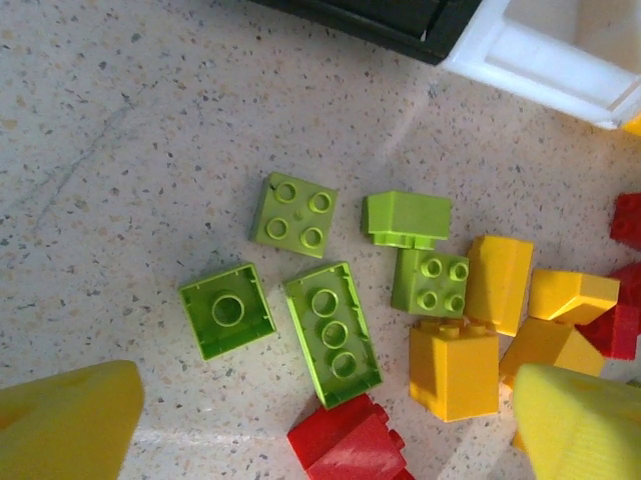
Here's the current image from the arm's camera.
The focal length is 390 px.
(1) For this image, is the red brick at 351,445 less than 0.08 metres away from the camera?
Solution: Nope.
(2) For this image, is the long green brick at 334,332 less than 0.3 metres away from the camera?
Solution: Yep.
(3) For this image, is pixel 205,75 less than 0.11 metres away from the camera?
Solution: Nope.
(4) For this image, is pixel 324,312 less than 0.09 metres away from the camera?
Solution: Nope.
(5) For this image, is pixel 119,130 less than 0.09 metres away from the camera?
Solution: Nope.
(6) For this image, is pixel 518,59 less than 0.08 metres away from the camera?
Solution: Nope.
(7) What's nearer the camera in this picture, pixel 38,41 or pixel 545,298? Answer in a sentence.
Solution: From the camera's viewpoint, the closer of pixel 38,41 and pixel 545,298 is pixel 38,41.
